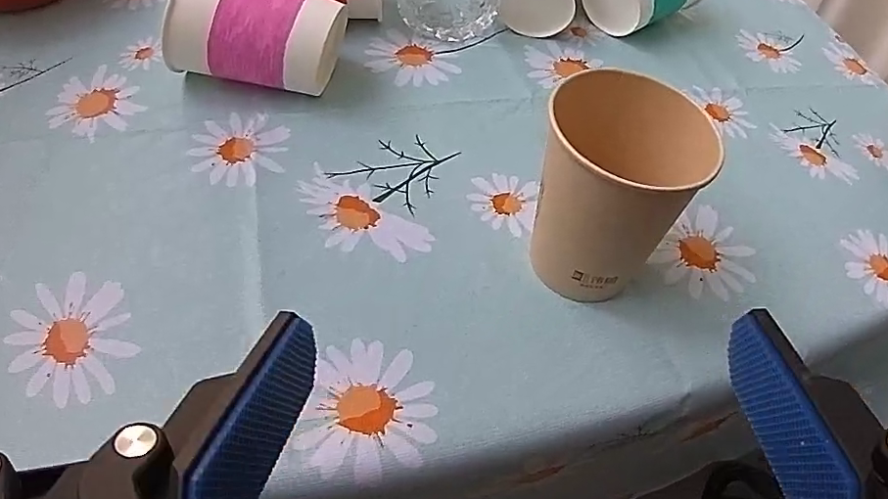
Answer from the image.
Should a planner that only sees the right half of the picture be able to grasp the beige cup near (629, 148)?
Yes.

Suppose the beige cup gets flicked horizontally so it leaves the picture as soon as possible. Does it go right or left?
Right.

